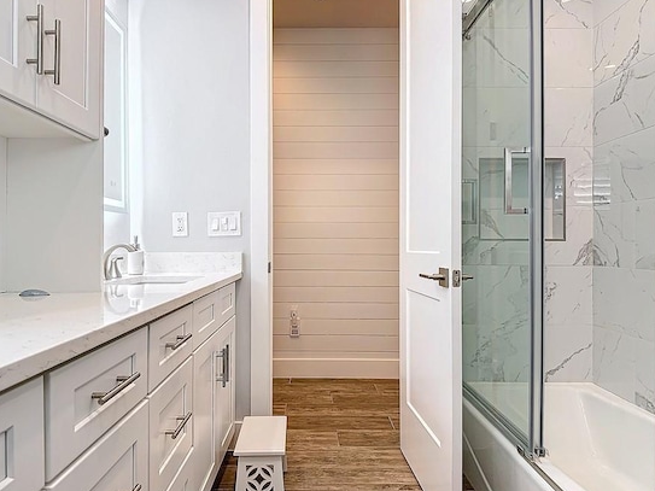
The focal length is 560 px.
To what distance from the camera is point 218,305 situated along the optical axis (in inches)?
86.8

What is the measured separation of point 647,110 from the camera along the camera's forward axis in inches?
82.4

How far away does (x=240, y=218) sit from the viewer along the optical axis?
9.12ft

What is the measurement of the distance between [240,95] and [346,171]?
1499 millimetres

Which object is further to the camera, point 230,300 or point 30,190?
point 230,300

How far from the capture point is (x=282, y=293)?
4173mm

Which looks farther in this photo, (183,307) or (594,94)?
(594,94)

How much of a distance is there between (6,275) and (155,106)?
1417mm

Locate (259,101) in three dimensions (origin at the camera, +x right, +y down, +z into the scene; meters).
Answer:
(-0.34, -0.72, 2.76)

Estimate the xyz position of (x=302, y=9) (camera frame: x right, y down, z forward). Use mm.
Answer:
(-175, -1623, 3782)

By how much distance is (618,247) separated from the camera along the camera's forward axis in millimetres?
2350

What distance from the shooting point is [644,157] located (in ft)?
6.98

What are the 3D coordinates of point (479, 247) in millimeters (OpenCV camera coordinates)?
(589, 9, 2179)

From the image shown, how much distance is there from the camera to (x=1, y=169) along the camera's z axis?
5.29 ft

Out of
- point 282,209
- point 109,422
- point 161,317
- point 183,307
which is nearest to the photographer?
point 109,422

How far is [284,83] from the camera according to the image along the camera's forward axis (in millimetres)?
4138

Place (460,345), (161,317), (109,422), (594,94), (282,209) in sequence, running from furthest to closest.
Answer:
1. (282,209)
2. (594,94)
3. (460,345)
4. (161,317)
5. (109,422)

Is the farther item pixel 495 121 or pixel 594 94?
pixel 594 94

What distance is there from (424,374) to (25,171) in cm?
160

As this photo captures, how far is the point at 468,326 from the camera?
7.43 ft

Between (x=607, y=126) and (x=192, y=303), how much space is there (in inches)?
74.1

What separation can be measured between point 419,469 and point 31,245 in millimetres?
1695

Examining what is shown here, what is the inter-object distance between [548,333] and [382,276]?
69.1 inches
